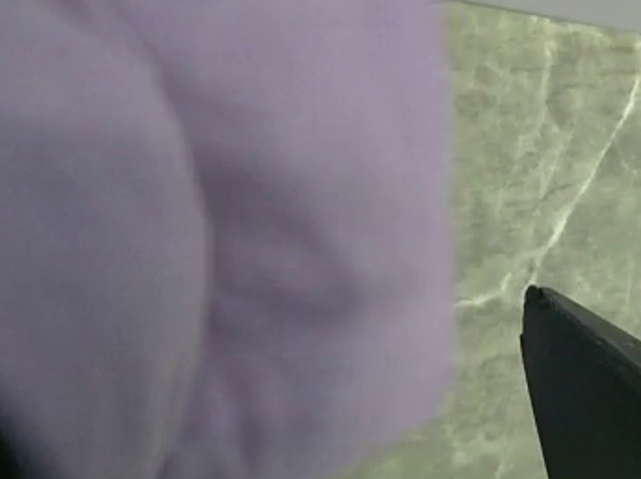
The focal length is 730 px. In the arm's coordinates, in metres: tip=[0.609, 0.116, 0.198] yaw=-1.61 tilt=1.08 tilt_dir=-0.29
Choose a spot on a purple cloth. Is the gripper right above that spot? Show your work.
Purple cloth: pixel (101, 119)
Spot straight below the gripper: (213, 304)
Gap right in the picture ≈ -0.039 m
Gap up in the picture ≈ 0.043 m
Picture right, in the arm's axes = (cos(yaw), sin(yaw)) = (cos(-1.61), sin(-1.61)) = (-0.039, -0.999)
Picture up, in the arm's axes = (-sin(yaw), cos(yaw)) = (0.999, -0.039)
Move = gap right · picture right + gap up · picture up = -0.039 · (-0.039, -0.999) + 0.043 · (0.999, -0.039) = (0.044, 0.037) m
New position = tip + move = (0.609, 0.116) + (0.044, 0.037) = (0.653, 0.153) m
Length of the move = √(0.044² + 0.037²) = 0.057 m
Lined up (within 0.02 m)? 0.057 ≥ 0.02, so no
